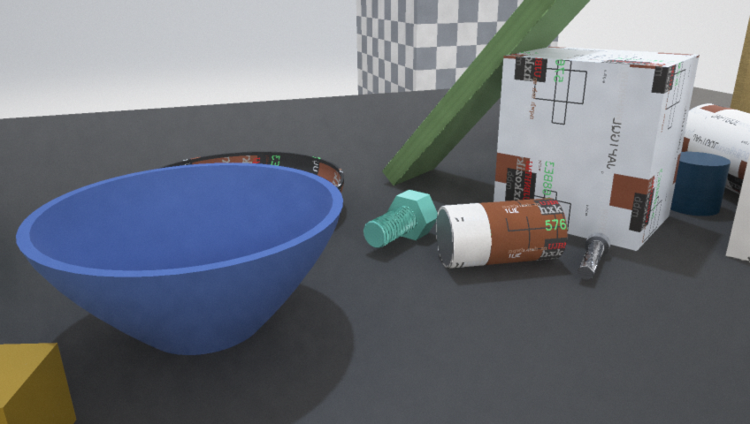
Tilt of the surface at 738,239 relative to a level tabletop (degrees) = 90
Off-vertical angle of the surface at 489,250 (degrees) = 7
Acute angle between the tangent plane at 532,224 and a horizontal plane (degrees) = 56
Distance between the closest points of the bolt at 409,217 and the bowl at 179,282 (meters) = 0.05
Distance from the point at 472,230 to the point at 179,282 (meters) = 0.15
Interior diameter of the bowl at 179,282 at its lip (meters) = 0.12
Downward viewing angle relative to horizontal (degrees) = 21
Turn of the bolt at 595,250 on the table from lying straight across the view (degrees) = 61
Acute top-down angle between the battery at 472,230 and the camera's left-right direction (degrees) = 10
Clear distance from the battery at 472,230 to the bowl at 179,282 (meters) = 0.06
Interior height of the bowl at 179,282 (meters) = 0.05
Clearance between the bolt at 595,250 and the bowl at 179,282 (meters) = 0.13
